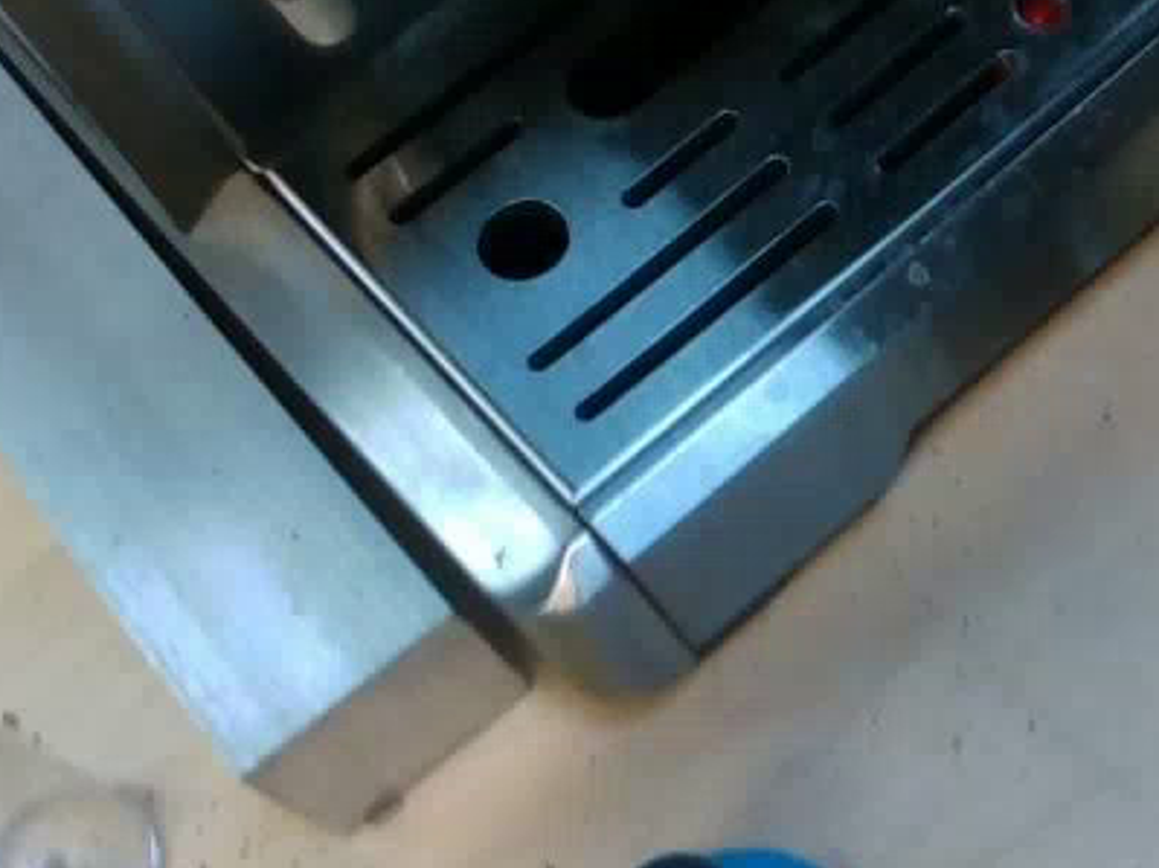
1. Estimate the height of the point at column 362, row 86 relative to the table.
About 5.7 centimetres
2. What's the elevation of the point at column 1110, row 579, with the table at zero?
About 0.0 centimetres
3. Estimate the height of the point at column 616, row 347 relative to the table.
About 5.6 centimetres
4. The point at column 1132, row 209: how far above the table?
About 3.1 centimetres
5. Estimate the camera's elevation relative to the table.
About 35.9 centimetres
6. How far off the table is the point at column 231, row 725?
About 5.2 centimetres
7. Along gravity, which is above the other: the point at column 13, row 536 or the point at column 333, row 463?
The point at column 333, row 463
